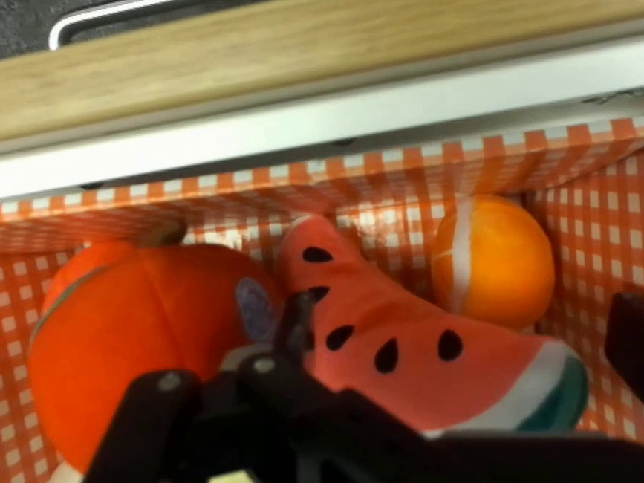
(1) How far is the red-orange ball seen at (x=137, y=321) from the spot at (x=54, y=362) in centimetres? Leave out the unit.
Solution: 2.6
(2) From this vantage point, how far off is the spot at (x=54, y=362) in centimetres? Leave out the unit.
Solution: 15.6
(3) What distance is there between the checked basket seen at (x=619, y=224) and the watermelon seen at (x=419, y=359) in centimetres? Leave out the unit.
Solution: 7.7
(4) Could you work out the distance between the spot at (x=319, y=194) and the banded orange toy seen at (x=503, y=261) in centimetres? Leave out the unit.
Solution: 7.5
(5) Depth to the red-orange ball seen at (x=137, y=321), please. Measure in centimetres. Leave out the unit.
Solution: 15.3
